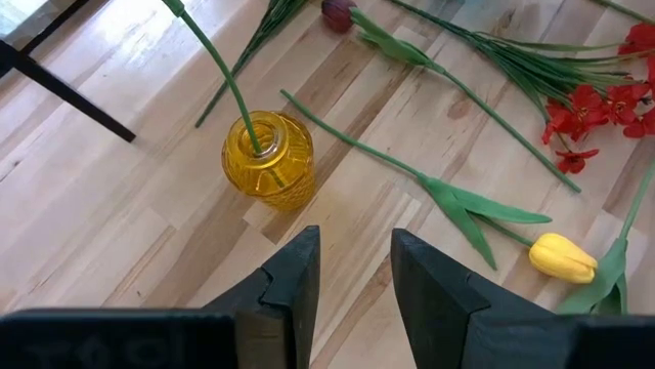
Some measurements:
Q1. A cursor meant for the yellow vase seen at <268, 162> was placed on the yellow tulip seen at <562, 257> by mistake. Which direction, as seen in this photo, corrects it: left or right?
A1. left

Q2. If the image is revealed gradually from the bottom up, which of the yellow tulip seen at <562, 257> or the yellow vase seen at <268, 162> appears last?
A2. the yellow vase

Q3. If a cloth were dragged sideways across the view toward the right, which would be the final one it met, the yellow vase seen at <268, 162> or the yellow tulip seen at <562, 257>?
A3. the yellow tulip

